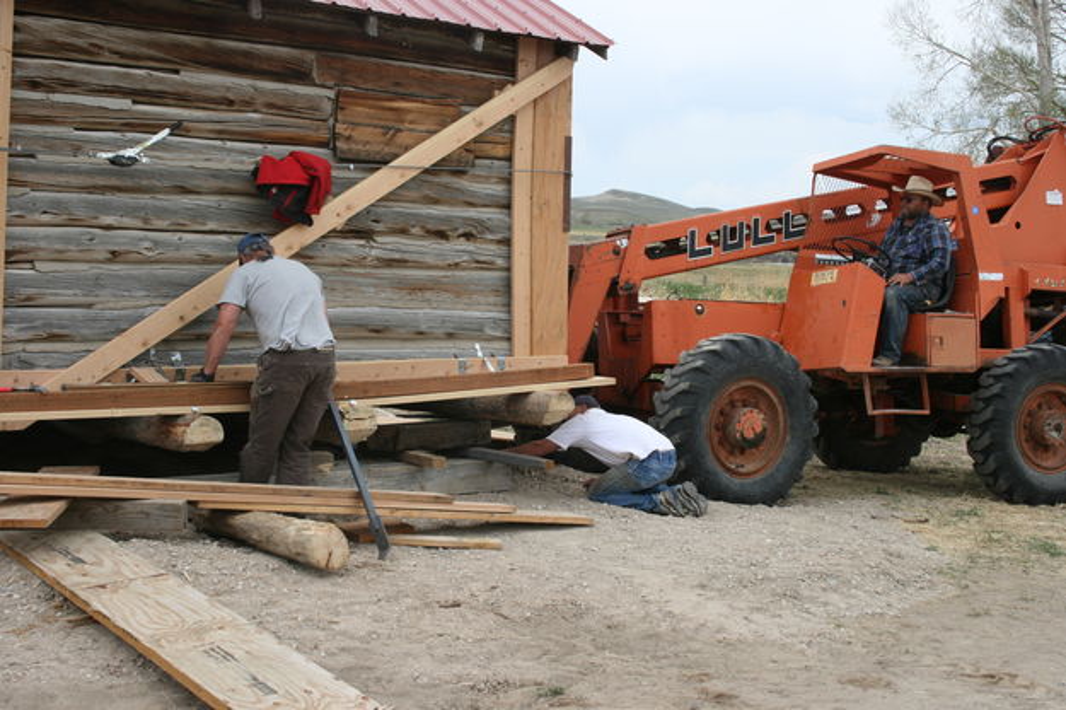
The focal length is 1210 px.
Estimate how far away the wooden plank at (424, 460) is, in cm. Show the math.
Edges: (400, 454), (447, 464)
True size ~ 34.7 cm
Size in the image = sqrt((447 - 400)**2 + (464 - 454)**2) = 48 px
Distance = focal length * true size / size in the image = 1210 * 34.7 / 48 = 874.7 cm
